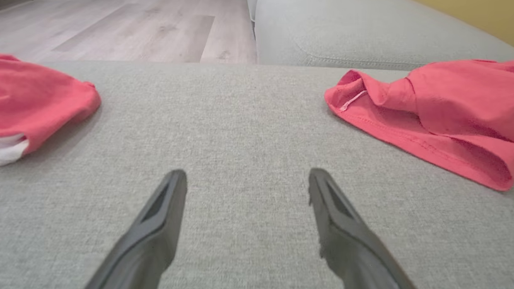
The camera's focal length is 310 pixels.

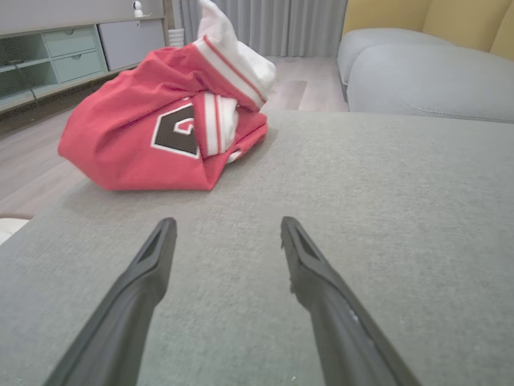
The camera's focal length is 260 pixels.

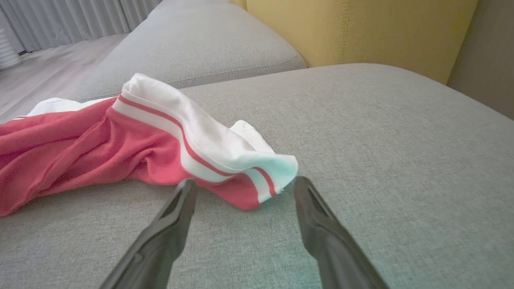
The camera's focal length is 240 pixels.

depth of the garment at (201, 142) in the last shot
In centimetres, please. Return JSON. {"answer_cm": 15.2}
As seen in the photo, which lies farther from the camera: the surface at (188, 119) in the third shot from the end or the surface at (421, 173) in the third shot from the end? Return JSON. {"answer": "surface at (188, 119) in the third shot from the end"}
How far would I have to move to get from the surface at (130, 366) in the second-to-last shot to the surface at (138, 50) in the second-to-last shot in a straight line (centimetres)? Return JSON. {"answer_cm": 270.8}
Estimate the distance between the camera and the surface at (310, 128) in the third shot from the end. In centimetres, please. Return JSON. {"answer_cm": 26.2}
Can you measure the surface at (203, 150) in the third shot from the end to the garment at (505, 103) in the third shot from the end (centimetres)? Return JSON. {"answer_cm": 23.3}
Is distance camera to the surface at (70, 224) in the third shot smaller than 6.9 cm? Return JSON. {"answer": false}
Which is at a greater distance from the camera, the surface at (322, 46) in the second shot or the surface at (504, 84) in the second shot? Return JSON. {"answer": "surface at (322, 46) in the second shot"}
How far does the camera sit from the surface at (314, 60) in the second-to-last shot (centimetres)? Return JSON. {"answer_cm": 308.0}
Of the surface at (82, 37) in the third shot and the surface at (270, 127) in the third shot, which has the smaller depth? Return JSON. {"answer": "surface at (270, 127) in the third shot"}
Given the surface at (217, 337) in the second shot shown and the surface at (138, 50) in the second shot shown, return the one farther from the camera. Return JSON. {"answer": "surface at (138, 50) in the second shot shown"}
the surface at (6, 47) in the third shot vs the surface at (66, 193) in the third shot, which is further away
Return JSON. {"answer": "surface at (6, 47) in the third shot"}
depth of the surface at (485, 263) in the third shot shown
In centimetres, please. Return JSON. {"answer_cm": 12.9}
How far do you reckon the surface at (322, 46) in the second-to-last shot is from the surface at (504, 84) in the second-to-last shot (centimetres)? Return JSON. {"answer_cm": 308.2}
